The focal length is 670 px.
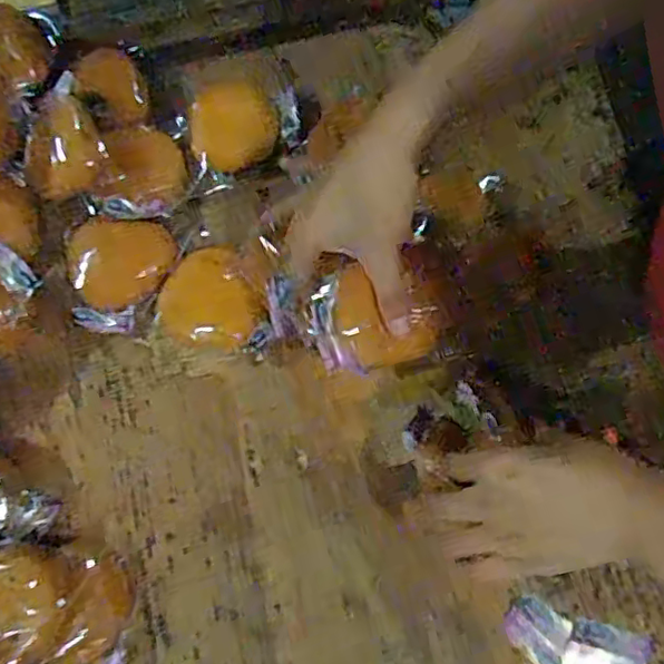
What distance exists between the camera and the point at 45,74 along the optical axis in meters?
0.555

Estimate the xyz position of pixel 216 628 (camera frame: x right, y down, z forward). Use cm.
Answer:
(-8.9, 22.9, 52.7)

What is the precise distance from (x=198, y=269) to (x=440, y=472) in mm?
264

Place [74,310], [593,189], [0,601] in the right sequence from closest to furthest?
[593,189]
[0,601]
[74,310]

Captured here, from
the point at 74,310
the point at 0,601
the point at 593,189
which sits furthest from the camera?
the point at 74,310

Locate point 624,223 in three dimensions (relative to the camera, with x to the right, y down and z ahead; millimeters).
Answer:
(190, -71, 430)

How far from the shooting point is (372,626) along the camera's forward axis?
53.0 cm

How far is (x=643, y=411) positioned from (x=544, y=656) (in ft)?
0.782

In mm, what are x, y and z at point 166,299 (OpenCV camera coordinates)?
(-140, -28, 566)

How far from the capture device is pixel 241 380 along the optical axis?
56.7 centimetres

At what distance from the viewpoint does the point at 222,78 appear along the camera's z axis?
0.599 meters

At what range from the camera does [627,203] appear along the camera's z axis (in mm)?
429

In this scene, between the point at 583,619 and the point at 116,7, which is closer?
the point at 583,619

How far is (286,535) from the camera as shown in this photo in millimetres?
542

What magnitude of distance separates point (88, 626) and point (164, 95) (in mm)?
438

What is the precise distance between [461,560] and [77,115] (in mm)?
457

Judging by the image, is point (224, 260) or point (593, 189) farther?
point (224, 260)

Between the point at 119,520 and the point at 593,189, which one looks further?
the point at 119,520

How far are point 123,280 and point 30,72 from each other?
189mm

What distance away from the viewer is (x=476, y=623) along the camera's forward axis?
1.760ft

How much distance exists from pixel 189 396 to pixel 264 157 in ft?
0.719

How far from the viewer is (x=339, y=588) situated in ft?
1.749

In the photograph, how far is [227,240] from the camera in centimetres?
57.5
